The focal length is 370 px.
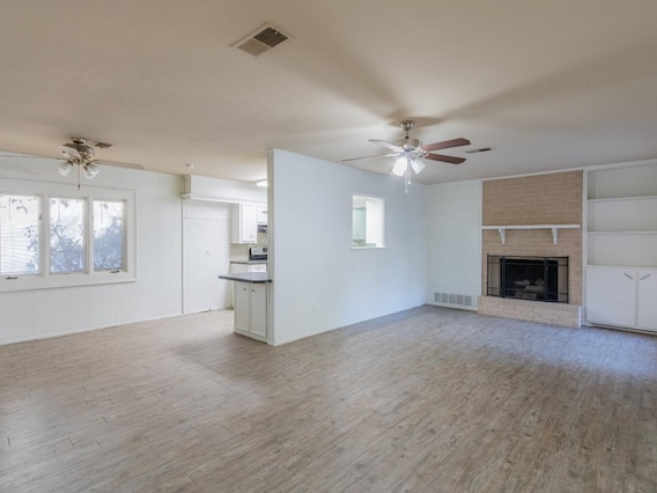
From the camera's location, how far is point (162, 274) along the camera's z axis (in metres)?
6.60

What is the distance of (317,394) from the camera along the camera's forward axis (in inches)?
135

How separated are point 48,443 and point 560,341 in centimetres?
574

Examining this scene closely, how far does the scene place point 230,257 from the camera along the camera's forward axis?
7671 mm

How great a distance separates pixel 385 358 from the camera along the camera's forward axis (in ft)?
14.5

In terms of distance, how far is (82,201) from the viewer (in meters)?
5.78

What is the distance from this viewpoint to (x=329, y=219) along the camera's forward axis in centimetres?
565

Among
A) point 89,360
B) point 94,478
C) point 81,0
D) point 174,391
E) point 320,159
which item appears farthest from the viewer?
point 320,159

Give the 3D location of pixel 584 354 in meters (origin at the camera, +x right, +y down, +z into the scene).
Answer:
(3.14, 1.32, 4.53)

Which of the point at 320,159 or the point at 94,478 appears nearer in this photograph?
the point at 94,478

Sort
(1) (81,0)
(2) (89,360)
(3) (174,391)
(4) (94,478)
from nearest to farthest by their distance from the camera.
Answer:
1. (1) (81,0)
2. (4) (94,478)
3. (3) (174,391)
4. (2) (89,360)

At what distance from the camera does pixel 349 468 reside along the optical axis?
233 centimetres

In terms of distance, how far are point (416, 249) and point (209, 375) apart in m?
5.04

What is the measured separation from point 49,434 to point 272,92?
3074 mm

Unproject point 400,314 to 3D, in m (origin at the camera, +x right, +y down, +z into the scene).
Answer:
(1.35, 1.26, 6.89)

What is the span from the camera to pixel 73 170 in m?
5.58

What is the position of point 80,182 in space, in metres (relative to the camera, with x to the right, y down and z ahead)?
(-3.75, -0.97, 5.63)

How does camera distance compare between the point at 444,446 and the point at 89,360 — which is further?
the point at 89,360

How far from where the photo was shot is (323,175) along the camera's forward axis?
5539mm

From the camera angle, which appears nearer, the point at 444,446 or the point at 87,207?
the point at 444,446

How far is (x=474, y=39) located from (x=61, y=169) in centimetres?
459

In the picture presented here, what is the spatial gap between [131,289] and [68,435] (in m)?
3.83

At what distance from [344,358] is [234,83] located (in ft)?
10.3
